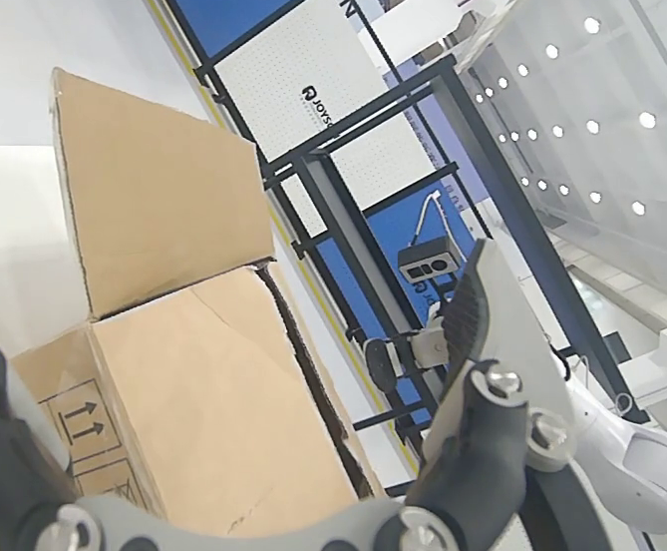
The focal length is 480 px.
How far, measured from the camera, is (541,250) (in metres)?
1.012

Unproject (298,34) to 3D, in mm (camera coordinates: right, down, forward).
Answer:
(-211, -1575, 3001)

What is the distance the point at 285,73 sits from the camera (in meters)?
3.073

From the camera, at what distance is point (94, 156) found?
214 mm

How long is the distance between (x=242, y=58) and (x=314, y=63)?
49.7 centimetres

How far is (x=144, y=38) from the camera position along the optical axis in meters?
2.541

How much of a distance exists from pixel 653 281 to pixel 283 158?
300.73 inches

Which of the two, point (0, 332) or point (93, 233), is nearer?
point (93, 233)

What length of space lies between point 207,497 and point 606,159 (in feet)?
25.160

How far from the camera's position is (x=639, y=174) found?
665.8cm

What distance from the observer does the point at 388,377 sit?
1.885 ft

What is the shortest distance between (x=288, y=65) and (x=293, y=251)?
1257 mm

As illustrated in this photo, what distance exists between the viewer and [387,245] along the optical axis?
3.295 meters

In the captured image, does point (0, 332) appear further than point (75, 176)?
Yes

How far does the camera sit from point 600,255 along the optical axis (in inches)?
288.48

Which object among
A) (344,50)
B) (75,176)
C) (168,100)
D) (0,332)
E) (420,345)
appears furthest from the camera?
(344,50)

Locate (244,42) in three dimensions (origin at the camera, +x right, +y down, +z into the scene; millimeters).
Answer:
(-580, -1572, 3044)

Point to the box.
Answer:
(192, 377)
